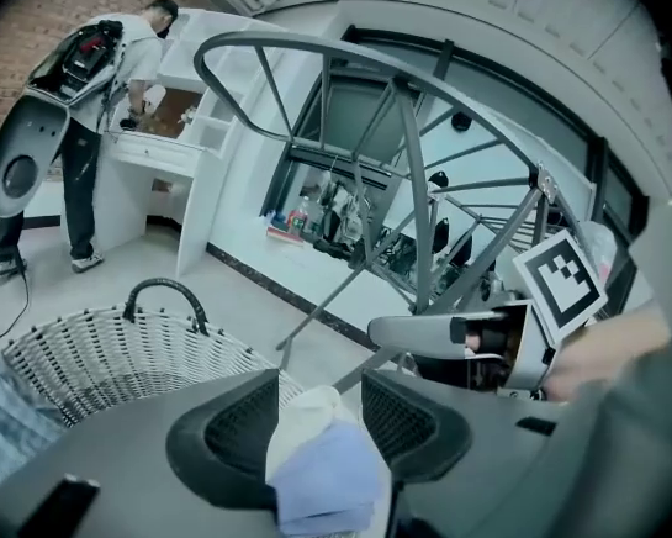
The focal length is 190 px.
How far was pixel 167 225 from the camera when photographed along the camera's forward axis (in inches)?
58.07

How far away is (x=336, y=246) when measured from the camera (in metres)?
1.349

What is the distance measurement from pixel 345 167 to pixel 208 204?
3.304 ft

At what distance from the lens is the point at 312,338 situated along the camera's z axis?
0.940 m

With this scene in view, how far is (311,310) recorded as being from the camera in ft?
3.798

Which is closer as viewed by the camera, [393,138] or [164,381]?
[164,381]

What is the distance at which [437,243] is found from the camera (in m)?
1.205

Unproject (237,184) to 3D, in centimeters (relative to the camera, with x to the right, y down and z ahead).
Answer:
(-72.7, -64.1, 122.3)

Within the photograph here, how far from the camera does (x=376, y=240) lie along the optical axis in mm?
1296

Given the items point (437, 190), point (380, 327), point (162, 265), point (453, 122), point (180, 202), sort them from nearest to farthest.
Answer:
point (380, 327) → point (437, 190) → point (162, 265) → point (453, 122) → point (180, 202)

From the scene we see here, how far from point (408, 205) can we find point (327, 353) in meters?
1.112

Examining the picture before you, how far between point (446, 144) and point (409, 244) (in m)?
0.801

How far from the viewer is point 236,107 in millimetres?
357

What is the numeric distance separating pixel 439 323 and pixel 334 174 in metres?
1.618

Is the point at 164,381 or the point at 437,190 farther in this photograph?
the point at 437,190

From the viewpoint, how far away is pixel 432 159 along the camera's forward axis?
1180 mm

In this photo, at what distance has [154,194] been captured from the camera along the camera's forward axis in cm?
129.1

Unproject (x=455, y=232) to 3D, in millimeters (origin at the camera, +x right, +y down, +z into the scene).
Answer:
(845, -259, 1205)

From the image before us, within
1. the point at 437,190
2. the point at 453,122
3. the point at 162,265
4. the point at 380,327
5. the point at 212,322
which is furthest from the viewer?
the point at 453,122

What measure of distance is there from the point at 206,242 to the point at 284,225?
2.187 feet

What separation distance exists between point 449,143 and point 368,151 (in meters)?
0.630

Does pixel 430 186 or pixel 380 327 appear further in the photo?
pixel 430 186

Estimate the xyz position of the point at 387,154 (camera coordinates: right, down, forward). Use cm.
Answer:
(42.3, -91.0, 135.3)
